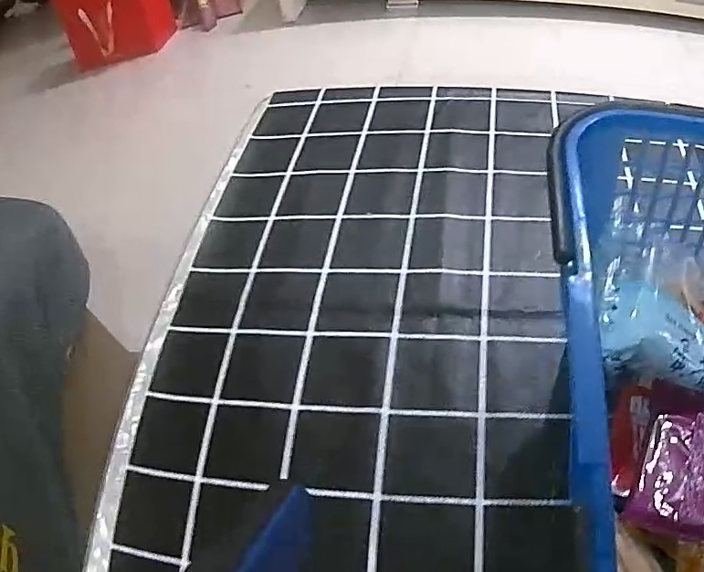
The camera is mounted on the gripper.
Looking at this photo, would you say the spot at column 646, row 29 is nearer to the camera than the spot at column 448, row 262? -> No.
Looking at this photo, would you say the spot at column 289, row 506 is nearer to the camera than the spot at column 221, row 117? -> Yes.
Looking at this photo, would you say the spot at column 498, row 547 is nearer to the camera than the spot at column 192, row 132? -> Yes.
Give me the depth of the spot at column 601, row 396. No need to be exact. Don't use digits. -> Fourteen centimetres.
